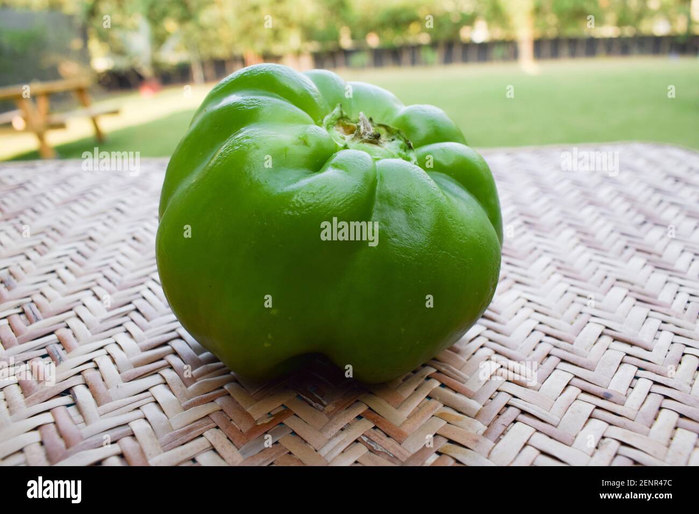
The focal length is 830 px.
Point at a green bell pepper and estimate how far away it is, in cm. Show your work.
Position in the image: (326, 227)
Endpoints: (164, 190), (497, 265)
Size in the image = sqrt((497 - 164)^2 + (265 - 190)^2) = 341 px
Real size: about 9.0 cm
Depth = focal length * real size / size in the image = 830 * 9.0 / 341 = 21.9 cm
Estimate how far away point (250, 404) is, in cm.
22.5
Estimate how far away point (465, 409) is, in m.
0.225
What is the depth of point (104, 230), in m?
0.300
